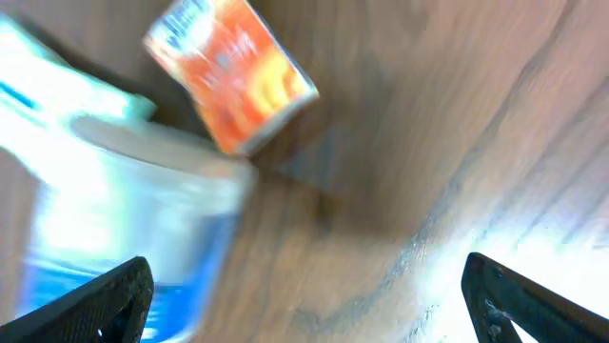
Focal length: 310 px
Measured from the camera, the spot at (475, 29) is 13.9 cm away.
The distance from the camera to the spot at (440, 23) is 14.2 cm.
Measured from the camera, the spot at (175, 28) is 14.5 cm away.
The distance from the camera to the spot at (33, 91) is 17.9 cm.
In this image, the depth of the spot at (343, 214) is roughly 15.7 cm.
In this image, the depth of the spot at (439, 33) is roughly 14.3 cm.
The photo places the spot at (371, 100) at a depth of 15.2 cm.
